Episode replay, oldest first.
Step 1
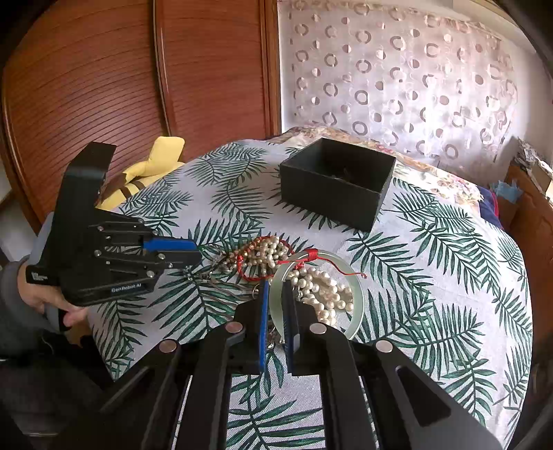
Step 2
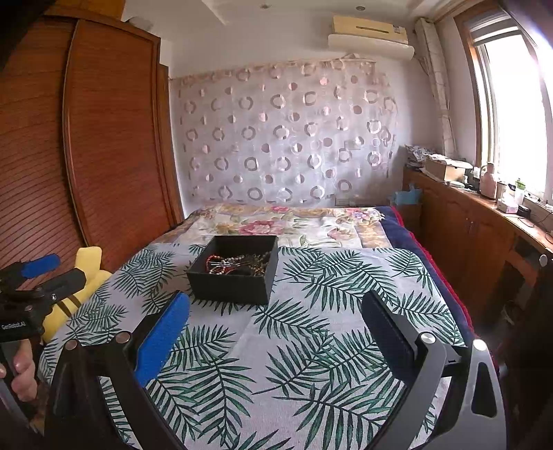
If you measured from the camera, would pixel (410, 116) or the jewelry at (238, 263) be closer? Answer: the jewelry at (238, 263)
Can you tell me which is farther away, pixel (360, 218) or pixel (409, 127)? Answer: pixel (409, 127)
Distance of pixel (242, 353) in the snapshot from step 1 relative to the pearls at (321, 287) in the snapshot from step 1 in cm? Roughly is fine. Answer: 12cm
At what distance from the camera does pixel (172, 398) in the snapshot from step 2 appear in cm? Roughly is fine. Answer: 17cm
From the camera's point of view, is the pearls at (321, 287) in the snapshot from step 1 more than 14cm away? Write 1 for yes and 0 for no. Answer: 1
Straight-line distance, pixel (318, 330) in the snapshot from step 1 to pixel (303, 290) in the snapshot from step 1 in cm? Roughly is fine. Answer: 10cm
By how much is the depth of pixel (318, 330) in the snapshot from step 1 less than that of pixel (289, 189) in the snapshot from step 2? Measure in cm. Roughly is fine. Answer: 210cm
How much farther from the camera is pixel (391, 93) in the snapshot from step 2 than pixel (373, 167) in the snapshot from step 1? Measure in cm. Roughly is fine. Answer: 127cm
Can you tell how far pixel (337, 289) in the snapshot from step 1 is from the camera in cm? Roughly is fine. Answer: 18cm
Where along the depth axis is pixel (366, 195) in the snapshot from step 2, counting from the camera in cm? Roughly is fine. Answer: 205cm
